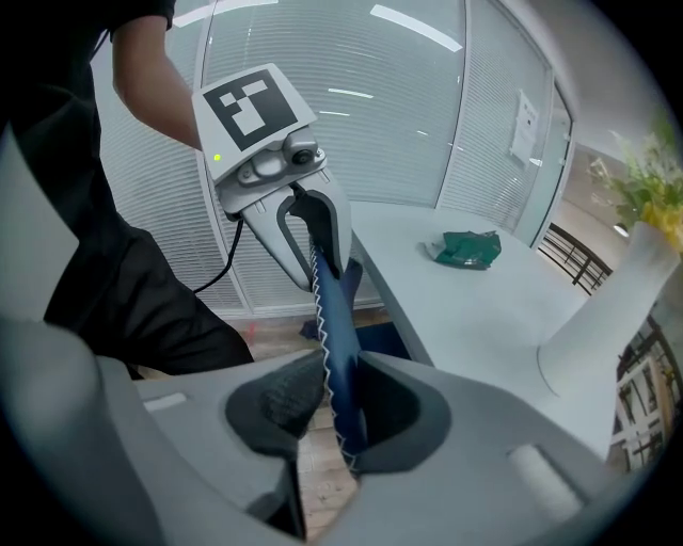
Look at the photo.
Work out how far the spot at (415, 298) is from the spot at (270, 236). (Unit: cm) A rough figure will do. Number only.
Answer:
22
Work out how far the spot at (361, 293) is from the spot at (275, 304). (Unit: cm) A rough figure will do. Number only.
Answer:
58
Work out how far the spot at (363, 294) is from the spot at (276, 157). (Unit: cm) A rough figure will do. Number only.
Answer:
107
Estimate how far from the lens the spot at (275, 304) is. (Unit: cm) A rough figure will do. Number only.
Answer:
100
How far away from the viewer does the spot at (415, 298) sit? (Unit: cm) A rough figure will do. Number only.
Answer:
24
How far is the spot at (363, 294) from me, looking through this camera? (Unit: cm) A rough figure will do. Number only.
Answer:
113
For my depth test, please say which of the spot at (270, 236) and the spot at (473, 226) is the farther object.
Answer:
spot at (473, 226)
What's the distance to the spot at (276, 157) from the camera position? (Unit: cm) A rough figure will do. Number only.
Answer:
11
